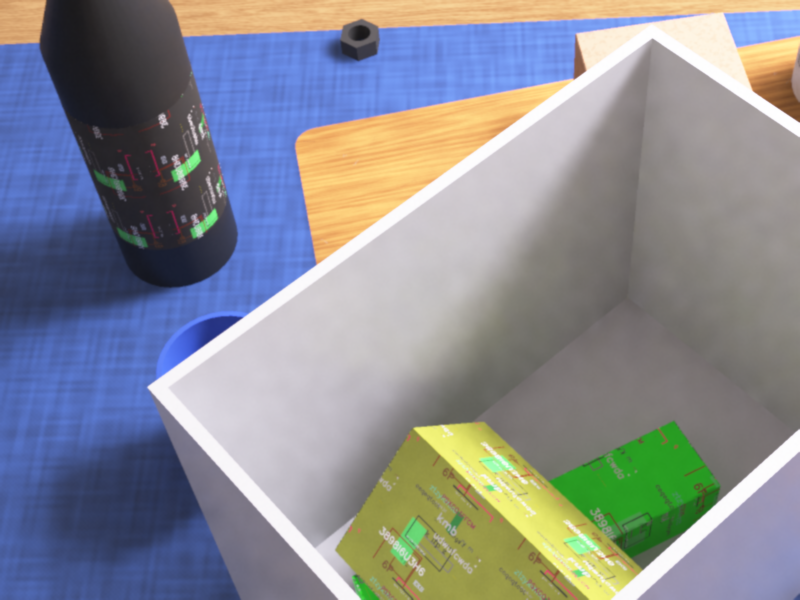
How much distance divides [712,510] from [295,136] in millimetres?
504

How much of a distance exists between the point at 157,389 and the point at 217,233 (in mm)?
301

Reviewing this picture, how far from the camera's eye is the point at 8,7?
2.20 m

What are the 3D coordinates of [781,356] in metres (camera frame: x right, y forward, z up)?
(0.206, 0.736, -0.031)

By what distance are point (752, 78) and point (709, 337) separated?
0.780 feet

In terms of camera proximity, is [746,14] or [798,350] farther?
[746,14]

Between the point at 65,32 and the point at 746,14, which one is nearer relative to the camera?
the point at 65,32

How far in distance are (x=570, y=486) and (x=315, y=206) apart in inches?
11.07

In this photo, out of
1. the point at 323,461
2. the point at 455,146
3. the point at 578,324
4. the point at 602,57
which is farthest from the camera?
the point at 455,146

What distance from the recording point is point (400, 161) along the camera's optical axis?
91.7 centimetres

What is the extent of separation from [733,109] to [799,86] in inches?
11.35

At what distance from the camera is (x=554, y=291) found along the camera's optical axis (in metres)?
0.76

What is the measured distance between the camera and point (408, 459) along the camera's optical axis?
26.60 inches

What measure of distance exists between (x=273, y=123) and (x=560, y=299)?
0.28m

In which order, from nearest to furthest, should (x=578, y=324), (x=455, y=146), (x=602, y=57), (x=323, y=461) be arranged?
(x=323, y=461) → (x=578, y=324) → (x=602, y=57) → (x=455, y=146)

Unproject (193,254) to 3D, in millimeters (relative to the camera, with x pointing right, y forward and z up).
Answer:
(-129, 850, 28)

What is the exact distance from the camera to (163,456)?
801mm

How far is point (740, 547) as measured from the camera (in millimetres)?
559

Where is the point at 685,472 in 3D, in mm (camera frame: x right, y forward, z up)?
(151, 721, -91)

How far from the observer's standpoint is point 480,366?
755 mm

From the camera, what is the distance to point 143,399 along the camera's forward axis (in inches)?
32.48

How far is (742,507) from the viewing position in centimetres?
51.9
